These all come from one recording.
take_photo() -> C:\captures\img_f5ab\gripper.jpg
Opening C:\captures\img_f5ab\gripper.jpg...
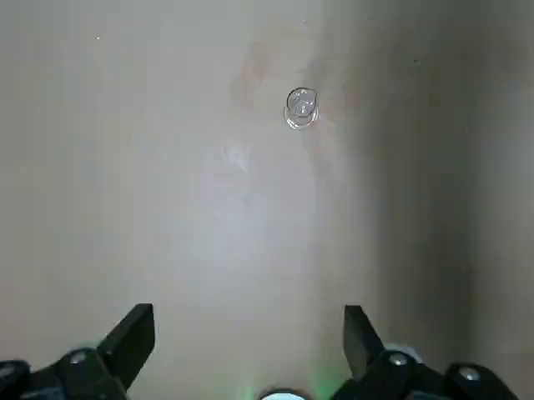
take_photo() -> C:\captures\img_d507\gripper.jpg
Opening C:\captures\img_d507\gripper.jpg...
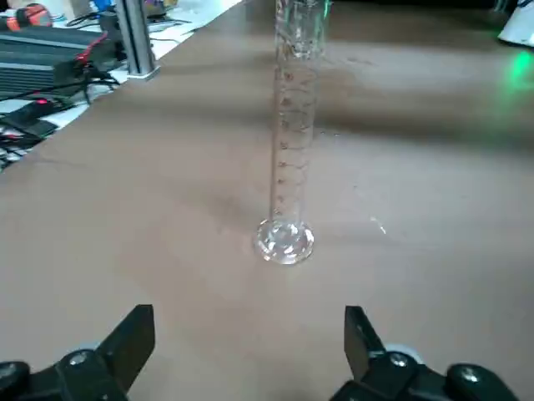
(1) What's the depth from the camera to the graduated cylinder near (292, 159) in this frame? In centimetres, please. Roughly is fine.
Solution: ~24 centimeters
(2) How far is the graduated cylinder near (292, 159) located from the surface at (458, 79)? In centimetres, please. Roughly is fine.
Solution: ~68 centimeters
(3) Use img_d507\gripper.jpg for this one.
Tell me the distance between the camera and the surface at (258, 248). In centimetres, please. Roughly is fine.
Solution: ~32 centimeters
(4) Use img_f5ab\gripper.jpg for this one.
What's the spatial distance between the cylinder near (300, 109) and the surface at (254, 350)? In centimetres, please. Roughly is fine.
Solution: ~50 centimeters
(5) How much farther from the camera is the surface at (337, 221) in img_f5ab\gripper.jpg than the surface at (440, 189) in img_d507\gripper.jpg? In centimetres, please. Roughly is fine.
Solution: 20 centimeters
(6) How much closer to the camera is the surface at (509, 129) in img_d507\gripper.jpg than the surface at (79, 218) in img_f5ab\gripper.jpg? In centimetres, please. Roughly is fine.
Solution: 11 centimeters
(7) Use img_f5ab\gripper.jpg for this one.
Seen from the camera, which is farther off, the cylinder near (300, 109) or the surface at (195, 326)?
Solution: The surface at (195, 326)
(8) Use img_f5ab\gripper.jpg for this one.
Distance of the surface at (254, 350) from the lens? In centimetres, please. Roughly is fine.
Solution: ~69 centimeters
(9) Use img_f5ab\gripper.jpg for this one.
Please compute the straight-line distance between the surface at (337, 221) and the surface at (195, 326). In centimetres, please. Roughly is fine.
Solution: ~37 centimeters
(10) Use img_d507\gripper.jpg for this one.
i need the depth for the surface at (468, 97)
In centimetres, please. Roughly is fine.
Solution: ~64 centimeters
